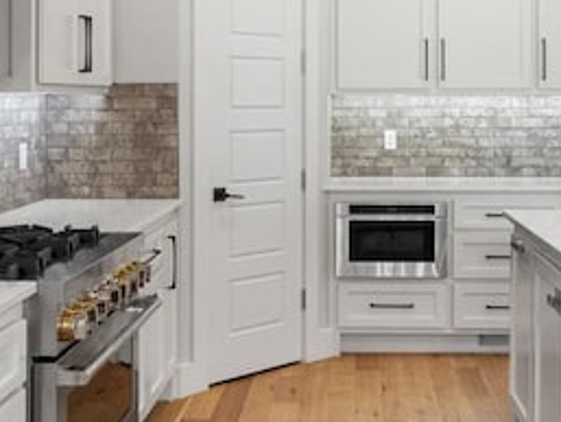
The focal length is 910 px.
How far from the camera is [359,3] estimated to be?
504 centimetres

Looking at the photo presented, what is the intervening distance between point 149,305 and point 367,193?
2015mm

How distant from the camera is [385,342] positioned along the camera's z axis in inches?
199

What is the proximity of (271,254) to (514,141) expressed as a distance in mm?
1726

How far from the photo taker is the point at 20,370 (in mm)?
2267

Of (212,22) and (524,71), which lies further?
(524,71)

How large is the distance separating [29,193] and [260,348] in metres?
1.36

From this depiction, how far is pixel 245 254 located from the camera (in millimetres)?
4476

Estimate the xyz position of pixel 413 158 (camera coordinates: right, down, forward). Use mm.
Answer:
(797, -314, 5373)

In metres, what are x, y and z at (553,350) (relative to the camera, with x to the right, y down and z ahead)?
(0.88, 0.44, 2.91)

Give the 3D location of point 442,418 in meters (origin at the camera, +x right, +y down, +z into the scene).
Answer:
(0.70, 0.89, 3.99)

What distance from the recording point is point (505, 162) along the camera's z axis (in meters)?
5.34

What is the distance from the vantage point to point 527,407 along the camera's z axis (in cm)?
341

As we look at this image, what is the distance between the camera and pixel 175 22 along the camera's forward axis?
13.6 ft

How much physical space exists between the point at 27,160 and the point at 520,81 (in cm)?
270

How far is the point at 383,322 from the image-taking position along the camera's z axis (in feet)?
16.2

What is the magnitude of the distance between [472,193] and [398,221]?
43 cm

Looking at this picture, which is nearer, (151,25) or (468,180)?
(151,25)

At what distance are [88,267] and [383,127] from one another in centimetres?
311

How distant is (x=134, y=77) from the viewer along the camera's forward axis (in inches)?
165

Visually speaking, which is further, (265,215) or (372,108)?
(372,108)
